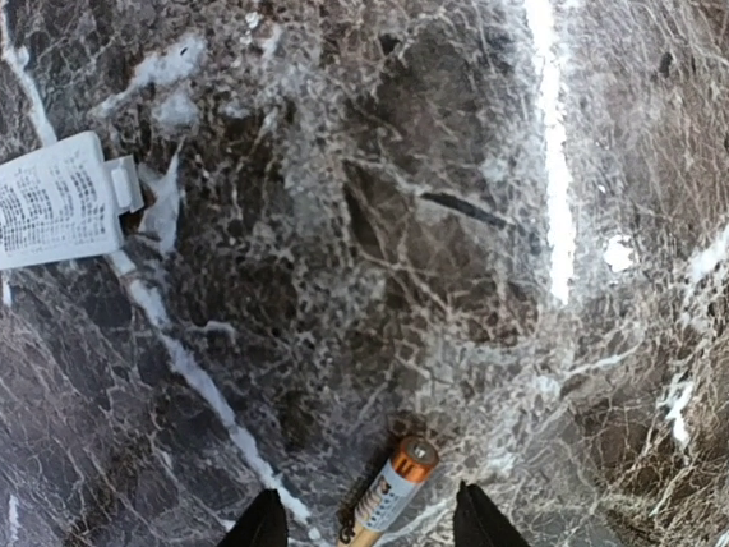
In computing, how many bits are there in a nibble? Four bits
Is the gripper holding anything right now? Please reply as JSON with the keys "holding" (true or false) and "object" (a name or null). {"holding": false, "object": null}
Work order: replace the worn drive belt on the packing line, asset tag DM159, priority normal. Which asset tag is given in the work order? The asset tag in the work order is DM159.
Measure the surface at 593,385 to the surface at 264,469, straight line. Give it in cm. 8.5
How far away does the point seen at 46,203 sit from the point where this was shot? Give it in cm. 7.4
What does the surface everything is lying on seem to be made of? It looks like dark, polished marble with pale veins.
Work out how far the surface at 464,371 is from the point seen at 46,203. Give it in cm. 9.7
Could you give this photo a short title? Battery and white case on marble
